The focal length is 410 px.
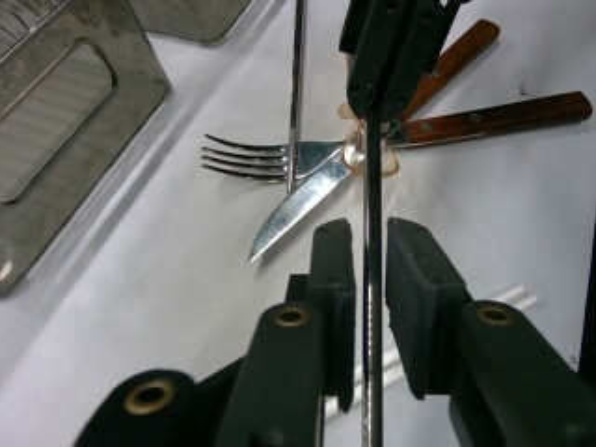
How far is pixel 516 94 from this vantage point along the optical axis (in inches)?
8.64

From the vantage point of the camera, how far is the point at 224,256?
19.7cm

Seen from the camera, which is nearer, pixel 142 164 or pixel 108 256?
pixel 108 256

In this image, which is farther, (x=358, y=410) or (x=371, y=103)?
(x=358, y=410)

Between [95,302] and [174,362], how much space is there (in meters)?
0.050

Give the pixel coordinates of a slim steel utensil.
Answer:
(369,187)

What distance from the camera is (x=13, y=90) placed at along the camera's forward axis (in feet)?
0.563

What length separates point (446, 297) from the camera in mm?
74

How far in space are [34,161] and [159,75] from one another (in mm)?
87

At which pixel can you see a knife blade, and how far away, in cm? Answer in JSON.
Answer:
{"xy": [300, 203], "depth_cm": 19.9}

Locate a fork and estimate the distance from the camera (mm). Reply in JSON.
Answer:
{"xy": [248, 159], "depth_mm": 219}

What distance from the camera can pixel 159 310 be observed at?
0.189 meters

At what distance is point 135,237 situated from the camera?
0.688 feet

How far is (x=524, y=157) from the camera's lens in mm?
199

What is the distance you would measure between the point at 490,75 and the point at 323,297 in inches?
8.38

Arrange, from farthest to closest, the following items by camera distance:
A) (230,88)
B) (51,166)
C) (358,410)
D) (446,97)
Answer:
(230,88) → (446,97) → (51,166) → (358,410)

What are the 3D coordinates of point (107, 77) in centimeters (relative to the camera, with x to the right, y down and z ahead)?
(-9.5, -7.3, 21.0)

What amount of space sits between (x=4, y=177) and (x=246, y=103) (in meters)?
0.124

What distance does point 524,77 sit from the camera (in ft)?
0.736

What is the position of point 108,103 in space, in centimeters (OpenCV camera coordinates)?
(-9.6, -6.2, 21.6)

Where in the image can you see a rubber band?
(392,162)
